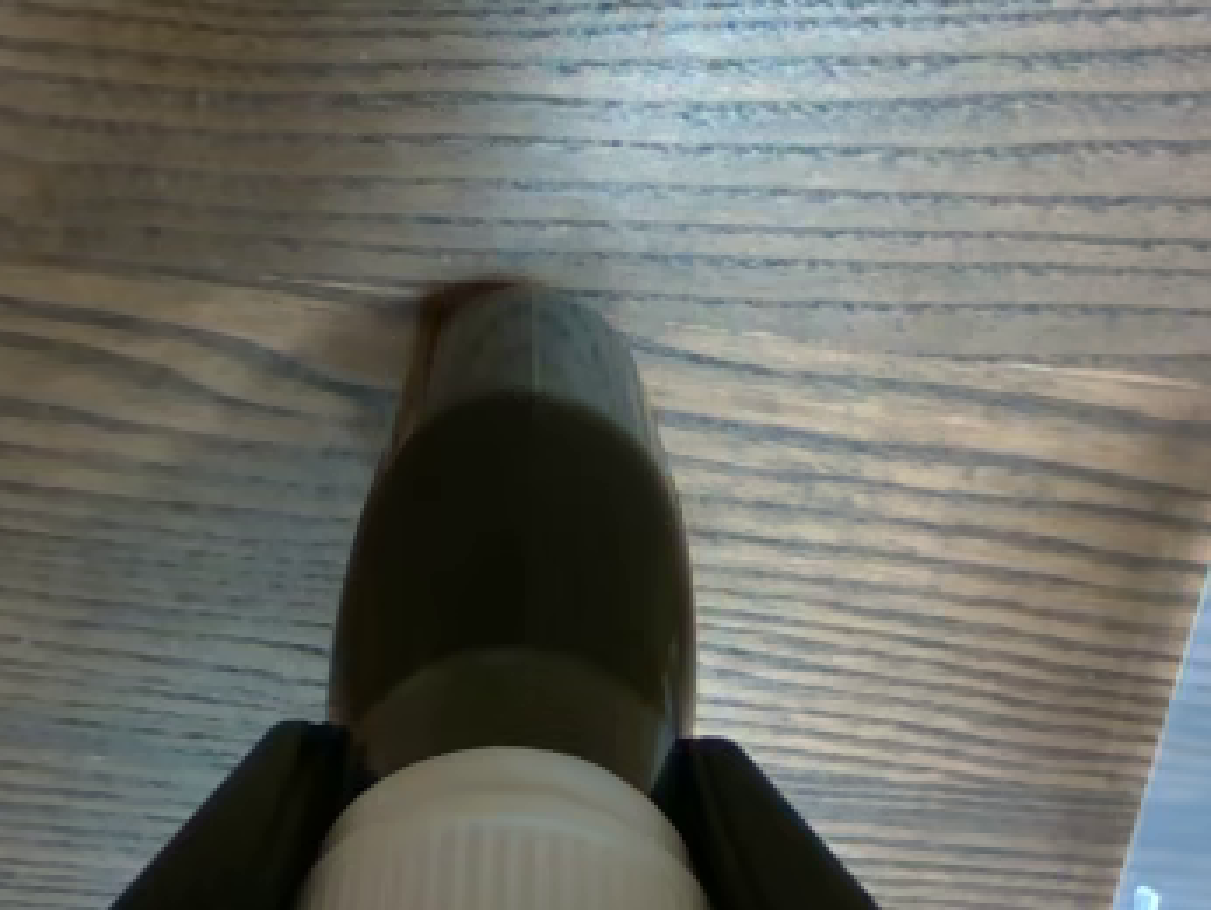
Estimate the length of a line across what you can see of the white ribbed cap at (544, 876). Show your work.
Actual size ≈ 2.4 cm
Edges: (313, 876), (691, 876)
Size in the image = 691 - 313 = 378 px
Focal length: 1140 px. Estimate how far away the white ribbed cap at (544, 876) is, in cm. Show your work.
Distance from the camera = focal length * actual size / size in the image = 1140 * 2.4 / 378 = 7.2 cm
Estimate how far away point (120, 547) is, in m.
0.169
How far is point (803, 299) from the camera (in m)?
0.163
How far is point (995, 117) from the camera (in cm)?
15.7
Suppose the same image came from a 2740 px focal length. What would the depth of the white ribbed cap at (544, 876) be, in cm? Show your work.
Distance from the camera = focal length * actual size / size in the image = 2740 * 2.4 / 378 = 17.4 cm
